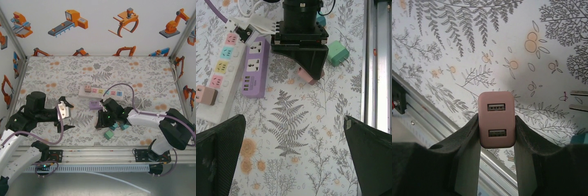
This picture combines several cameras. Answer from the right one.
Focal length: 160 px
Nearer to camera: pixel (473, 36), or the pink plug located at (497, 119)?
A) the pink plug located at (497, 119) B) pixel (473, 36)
A) the pink plug located at (497, 119)
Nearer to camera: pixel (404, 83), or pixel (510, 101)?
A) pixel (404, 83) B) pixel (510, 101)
B) pixel (510, 101)
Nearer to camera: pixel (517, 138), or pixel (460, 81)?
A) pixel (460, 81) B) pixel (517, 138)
B) pixel (517, 138)
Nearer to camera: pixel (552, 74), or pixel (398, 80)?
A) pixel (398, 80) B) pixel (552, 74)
B) pixel (552, 74)
